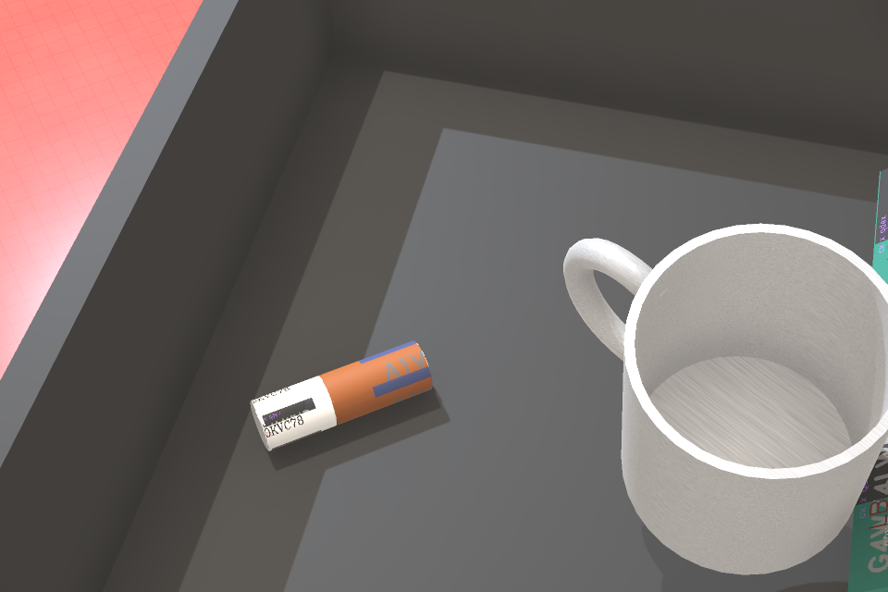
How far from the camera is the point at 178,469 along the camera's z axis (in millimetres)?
545

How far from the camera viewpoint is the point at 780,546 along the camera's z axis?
0.43 m

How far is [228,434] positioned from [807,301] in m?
0.24

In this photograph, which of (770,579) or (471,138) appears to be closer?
(770,579)

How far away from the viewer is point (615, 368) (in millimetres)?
573

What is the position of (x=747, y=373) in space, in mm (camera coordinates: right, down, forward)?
(107, 27, 489)

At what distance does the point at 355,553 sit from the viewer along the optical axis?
0.52m

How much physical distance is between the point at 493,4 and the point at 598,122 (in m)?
0.07

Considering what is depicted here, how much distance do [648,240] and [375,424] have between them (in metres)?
0.15

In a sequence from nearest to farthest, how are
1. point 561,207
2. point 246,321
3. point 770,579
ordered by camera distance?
point 770,579, point 246,321, point 561,207

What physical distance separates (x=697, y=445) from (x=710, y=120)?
22.9 cm

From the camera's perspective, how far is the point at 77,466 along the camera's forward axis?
46.7 centimetres

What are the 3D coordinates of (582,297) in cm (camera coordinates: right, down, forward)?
(4.6, 0.0, 46.7)

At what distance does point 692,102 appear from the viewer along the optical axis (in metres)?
0.66

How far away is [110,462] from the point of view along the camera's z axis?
49.6cm

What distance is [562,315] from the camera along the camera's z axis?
58.9 centimetres

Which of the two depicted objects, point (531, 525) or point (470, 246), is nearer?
point (531, 525)

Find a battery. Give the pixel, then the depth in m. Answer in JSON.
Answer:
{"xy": [341, 395], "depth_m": 0.542}
